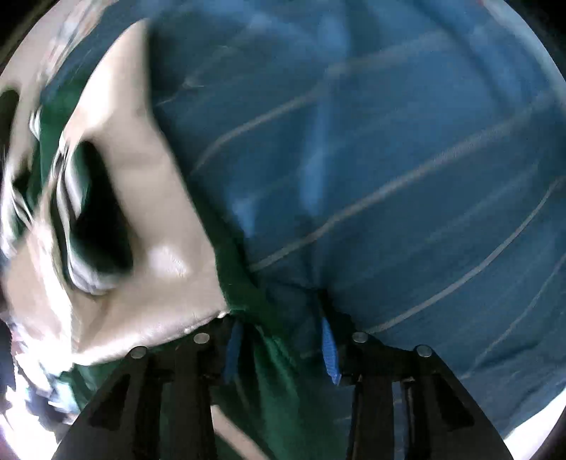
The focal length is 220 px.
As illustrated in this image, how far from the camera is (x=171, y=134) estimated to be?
10.1cm

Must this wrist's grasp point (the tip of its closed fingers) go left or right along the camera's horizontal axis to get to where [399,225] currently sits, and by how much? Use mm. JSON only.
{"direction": "right", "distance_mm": 56}

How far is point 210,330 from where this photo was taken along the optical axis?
7.7cm

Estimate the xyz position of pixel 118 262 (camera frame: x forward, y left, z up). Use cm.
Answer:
(10.1, 9.5, -1.5)

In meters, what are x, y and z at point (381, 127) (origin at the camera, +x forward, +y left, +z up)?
(0.088, -0.049, 0.053)

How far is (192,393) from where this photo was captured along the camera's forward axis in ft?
0.155

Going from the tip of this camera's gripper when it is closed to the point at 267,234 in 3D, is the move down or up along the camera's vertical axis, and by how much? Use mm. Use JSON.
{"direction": "up", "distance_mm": 38}

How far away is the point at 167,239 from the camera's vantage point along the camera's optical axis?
0.338 feet

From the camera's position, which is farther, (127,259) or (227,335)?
(127,259)

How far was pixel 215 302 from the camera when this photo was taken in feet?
0.321

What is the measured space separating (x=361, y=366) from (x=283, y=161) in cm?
9.0

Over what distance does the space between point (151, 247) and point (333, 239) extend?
0.315 ft

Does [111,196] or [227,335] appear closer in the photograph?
[227,335]

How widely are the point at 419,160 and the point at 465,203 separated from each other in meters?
0.036

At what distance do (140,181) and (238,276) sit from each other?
2.97 inches

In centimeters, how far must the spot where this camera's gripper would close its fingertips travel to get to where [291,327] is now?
3.2

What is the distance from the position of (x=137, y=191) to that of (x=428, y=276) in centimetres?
16.3

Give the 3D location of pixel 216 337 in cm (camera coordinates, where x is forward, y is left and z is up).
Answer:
(7.3, 2.4, -3.8)

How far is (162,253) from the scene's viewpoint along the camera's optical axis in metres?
0.105

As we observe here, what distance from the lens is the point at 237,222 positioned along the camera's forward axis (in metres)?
0.098

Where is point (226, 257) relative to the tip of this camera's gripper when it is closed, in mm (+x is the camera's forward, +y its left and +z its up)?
(-30, 26, 27)

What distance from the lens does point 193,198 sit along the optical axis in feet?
0.331

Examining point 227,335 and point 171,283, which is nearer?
point 227,335

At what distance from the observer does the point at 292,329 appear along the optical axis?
0.099m
